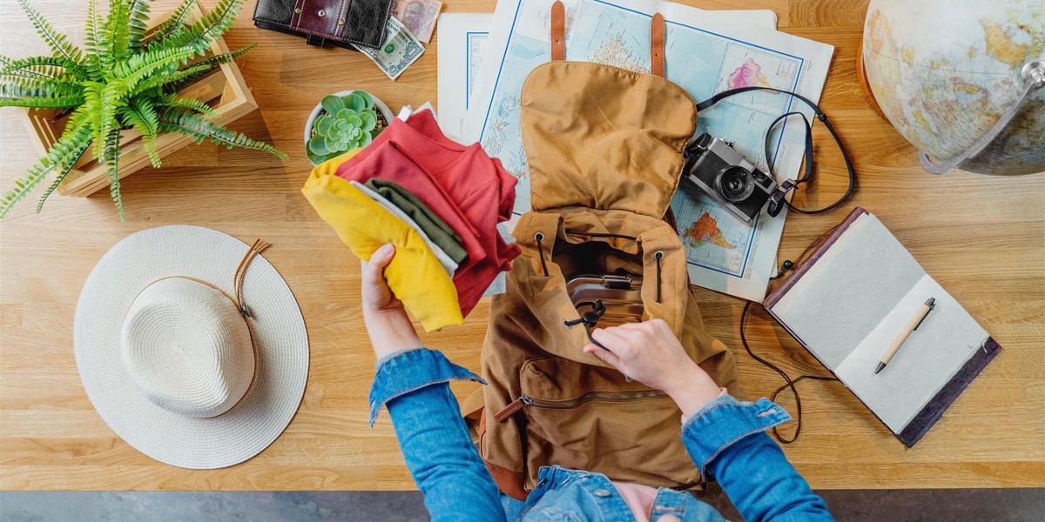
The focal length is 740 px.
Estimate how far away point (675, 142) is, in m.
1.062
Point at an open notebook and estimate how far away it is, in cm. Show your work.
Location: (871, 322)
Edge pixels: (814, 250), (952, 401)
Size in the image = √((952 − 814)² + (401 − 250)²) = 205 px
Physical size ≈ 29.6 cm
Distance from the camera = focal length × physical size / size in the image = 740 × 29.6 / 205 = 106.8 cm
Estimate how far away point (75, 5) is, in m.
1.094
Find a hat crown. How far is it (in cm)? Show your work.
Location: (187, 348)
Edge pixels: (143, 289), (232, 406)
Size in the image = √((232 − 143)² + (406 − 289)²) = 147 px
Physical size ≈ 20.6 cm
Distance from the camera = focal length × physical size / size in the image = 740 × 20.6 / 147 = 103.7 cm
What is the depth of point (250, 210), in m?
1.113
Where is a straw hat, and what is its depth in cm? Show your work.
Location: (190, 346)
Edge pixels: (124, 240), (259, 451)
Size in the image = √((259 − 124)² + (451 − 240)²) = 250 px
Physical size ≈ 37.4 cm
Distance from the camera = focal length × physical size / size in the image = 740 × 37.4 / 250 = 110.7 cm
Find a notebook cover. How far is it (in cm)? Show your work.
Location: (945, 391)
Edge pixels: (800, 265), (951, 403)
Size in the image = √((951 − 800)² + (403 − 265)²) = 205 px
Physical size ≈ 29.9 cm
Distance from the camera = focal length × physical size / size in the image = 740 × 29.9 / 205 = 107.9 cm
